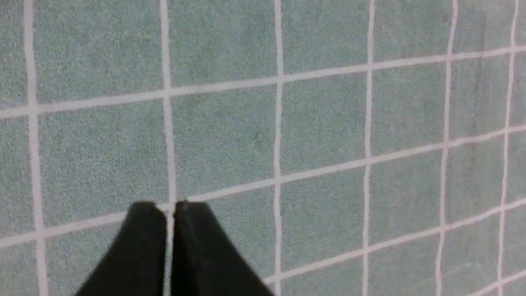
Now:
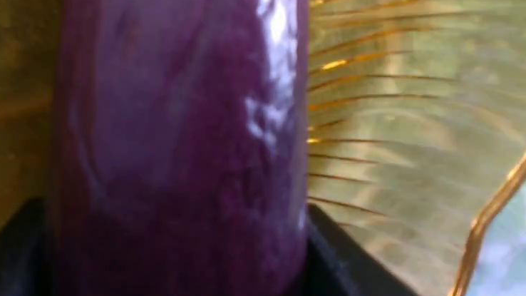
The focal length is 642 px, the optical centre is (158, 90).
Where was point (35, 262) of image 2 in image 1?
on the gripper
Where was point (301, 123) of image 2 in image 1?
out of view
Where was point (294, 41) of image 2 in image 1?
out of view
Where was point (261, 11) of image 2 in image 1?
out of view
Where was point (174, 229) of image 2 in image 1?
out of view
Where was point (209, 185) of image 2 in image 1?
out of view
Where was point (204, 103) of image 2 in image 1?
out of view
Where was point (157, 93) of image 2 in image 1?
out of view
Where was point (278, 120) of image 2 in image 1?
out of view
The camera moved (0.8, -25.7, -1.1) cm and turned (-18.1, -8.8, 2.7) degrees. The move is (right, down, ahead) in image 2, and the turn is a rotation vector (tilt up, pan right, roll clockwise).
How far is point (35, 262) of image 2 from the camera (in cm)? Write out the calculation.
Match in image 1: it moves with the camera, so can't triangulate
Estimated depth ~ 9.5 cm
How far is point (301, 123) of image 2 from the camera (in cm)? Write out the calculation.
Match in image 1: out of view, so can't triangulate
Estimated depth ~ 8.7 cm
